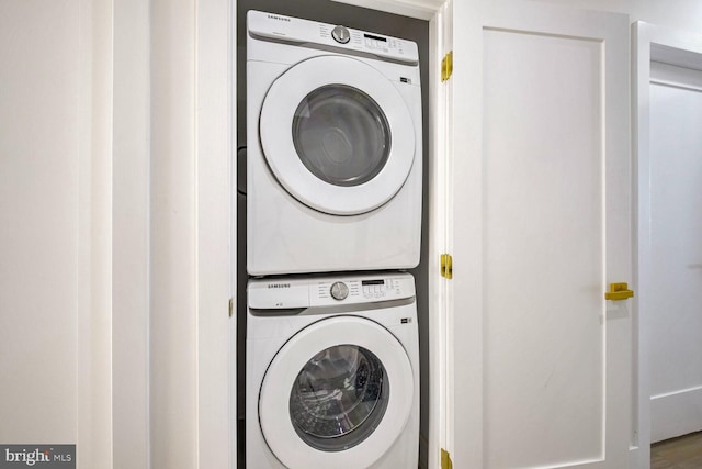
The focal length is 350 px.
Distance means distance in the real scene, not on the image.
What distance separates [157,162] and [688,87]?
2565 millimetres

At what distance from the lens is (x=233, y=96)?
109 cm

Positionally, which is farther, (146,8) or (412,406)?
(412,406)

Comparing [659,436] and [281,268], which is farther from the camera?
[659,436]

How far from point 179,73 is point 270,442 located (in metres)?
1.21

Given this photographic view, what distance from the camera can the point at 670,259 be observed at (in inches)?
72.0

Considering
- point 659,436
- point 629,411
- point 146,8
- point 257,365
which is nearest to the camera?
point 146,8

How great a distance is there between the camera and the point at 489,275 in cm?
129

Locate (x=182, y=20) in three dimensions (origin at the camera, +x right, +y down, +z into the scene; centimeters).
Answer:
(-50, -63, 102)

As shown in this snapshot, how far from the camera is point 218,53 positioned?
3.38 feet

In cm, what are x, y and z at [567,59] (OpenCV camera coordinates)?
(84, -68, 134)

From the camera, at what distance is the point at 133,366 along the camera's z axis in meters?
0.97

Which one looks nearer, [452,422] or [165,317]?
[165,317]

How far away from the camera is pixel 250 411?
118cm

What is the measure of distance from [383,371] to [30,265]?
1.16 meters

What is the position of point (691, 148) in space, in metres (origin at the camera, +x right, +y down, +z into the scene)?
(1.84, -0.46, 1.86)

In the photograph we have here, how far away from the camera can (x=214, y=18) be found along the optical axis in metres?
1.02

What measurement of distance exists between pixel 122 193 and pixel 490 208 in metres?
1.21

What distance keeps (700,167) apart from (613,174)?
3.29 feet

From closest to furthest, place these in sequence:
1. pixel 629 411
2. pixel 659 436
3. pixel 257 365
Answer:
pixel 257 365
pixel 629 411
pixel 659 436

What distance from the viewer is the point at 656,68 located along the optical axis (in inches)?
69.2

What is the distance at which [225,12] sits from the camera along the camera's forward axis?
104 centimetres

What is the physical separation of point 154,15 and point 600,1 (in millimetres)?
1746
